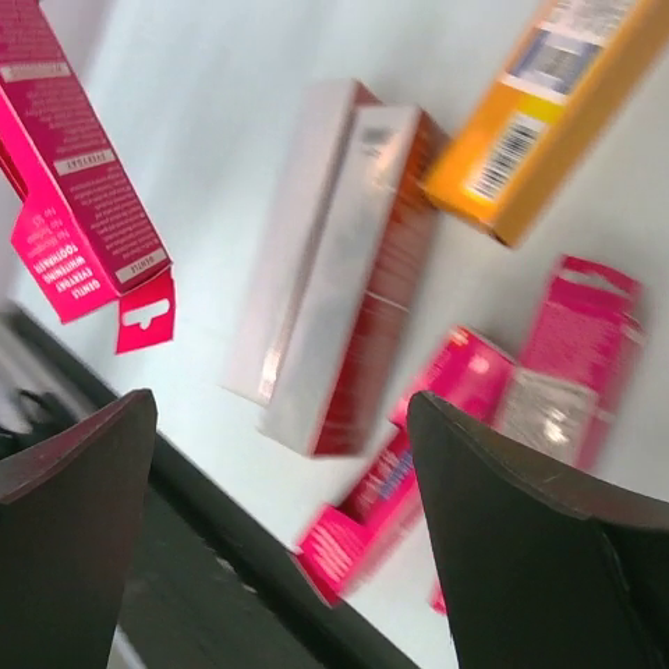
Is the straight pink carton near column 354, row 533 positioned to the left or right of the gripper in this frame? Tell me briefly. Going by the photo, right.
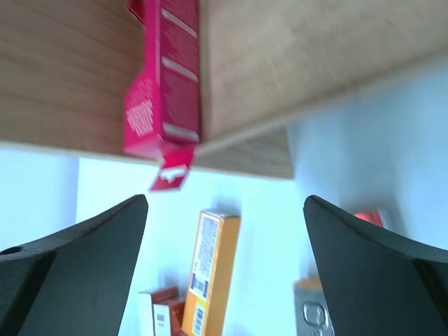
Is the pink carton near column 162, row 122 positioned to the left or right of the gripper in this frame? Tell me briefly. Going by the photo, left.
